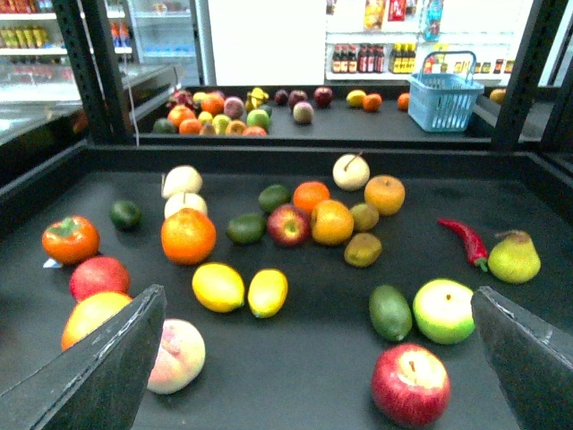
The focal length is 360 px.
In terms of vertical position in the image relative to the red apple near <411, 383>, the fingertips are further up.
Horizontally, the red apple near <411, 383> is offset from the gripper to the right.
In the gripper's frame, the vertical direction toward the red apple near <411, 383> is down.
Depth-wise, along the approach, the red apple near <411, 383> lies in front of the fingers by 15.5 cm.
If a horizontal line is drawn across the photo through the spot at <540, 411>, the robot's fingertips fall above it.
